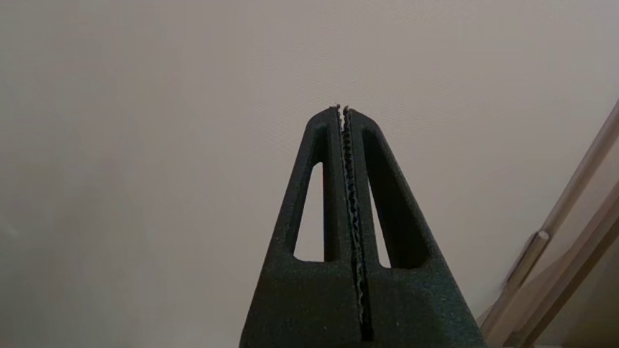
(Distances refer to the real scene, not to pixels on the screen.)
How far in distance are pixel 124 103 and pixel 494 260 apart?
1.828 feet

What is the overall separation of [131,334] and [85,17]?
599 mm

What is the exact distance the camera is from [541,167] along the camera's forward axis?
564mm

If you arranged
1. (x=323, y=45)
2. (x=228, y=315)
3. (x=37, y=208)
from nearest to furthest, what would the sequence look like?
(x=323, y=45) → (x=37, y=208) → (x=228, y=315)

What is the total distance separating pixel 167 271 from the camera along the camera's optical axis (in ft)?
2.22

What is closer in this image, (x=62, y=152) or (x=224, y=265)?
(x=62, y=152)

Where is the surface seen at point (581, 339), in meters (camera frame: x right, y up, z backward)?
(0.474, -0.287, -0.830)

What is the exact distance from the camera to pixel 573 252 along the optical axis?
2.183 ft

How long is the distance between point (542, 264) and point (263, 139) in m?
0.46

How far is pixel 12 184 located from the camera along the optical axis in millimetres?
541

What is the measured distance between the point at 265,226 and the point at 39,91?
1.014ft

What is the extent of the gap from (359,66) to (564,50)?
0.20 metres

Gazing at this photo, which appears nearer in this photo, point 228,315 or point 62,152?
point 62,152

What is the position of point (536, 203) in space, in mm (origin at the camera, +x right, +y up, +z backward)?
(295, -38, -611)

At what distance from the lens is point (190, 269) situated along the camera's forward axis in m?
0.68

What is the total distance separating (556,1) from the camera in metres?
0.41

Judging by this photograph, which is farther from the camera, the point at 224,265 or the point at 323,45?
the point at 224,265

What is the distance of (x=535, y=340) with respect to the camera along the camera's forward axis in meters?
0.82

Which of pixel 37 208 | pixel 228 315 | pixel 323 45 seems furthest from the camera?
pixel 228 315

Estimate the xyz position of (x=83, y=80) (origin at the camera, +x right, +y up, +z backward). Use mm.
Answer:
(-226, 93, -448)

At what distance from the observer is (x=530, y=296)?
74.8 centimetres

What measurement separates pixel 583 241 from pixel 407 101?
0.36m

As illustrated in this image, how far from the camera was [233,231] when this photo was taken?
0.62m
